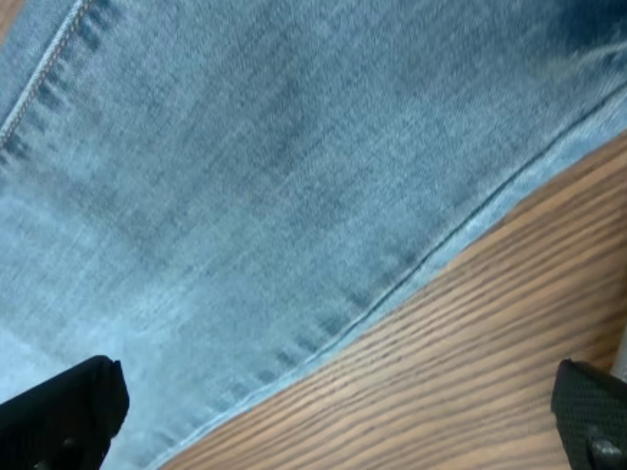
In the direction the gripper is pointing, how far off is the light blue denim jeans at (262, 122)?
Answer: Still 7.3 centimeters.
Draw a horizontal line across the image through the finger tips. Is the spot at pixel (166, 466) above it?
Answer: No.
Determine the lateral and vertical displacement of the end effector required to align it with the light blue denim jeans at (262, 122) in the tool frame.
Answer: It's 2.5 centimeters left and 3.5 centimeters up.
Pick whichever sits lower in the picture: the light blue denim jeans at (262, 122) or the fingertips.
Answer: In the picture, the fingertips appear lower than the light blue denim jeans at (262, 122).
